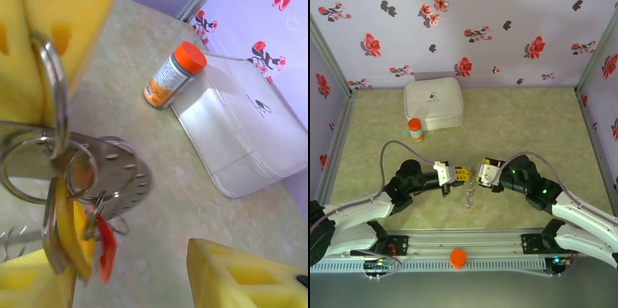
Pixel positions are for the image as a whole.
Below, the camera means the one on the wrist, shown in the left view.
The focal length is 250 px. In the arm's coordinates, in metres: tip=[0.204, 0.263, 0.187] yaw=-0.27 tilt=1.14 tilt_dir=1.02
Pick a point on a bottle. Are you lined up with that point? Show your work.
Bottle: at (174, 76)
Going straight down, the gripper lands at: (31, 300)
Error right in the picture: about 0.138 m
Error up in the picture: about 0.301 m
Picture right, in the arm's axes = (cos(yaw), sin(yaw)) = (cos(-0.27), sin(-0.27)) = (0.964, -0.267)
Picture up, in the arm's axes = (-sin(yaw), cos(yaw)) = (0.267, 0.964)
Move = error right * picture right + error up * picture up = 0.138 * (0.964, -0.267) + 0.301 * (0.267, 0.964) = (0.213, 0.253) m
Target = tip + move = (0.204, 0.263) + (0.213, 0.253) = (0.417, 0.516) m
Distance to move = sqrt(0.213^2 + 0.253^2) = 0.331 m
Lined up (within 0.02 m)? 0.331 >= 0.02, so no
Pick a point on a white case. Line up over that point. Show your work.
White case: at (247, 142)
Going straight down, the gripper lands at: (31, 300)
Error right in the picture: about 0.254 m
Error up in the picture: about 0.207 m
Picture right, in the arm's axes = (cos(yaw), sin(yaw)) = (cos(-0.27), sin(-0.27)) = (0.964, -0.267)
Picture up, in the arm's axes = (-sin(yaw), cos(yaw)) = (0.267, 0.964)
Move = error right * picture right + error up * picture up = 0.254 * (0.964, -0.267) + 0.207 * (0.267, 0.964) = (0.300, 0.132) m
Target = tip + move = (0.204, 0.263) + (0.300, 0.132) = (0.504, 0.395) m
Distance to move = sqrt(0.300^2 + 0.132^2) = 0.328 m
Already lined up (within 0.02 m)? 0.328 >= 0.02, so no
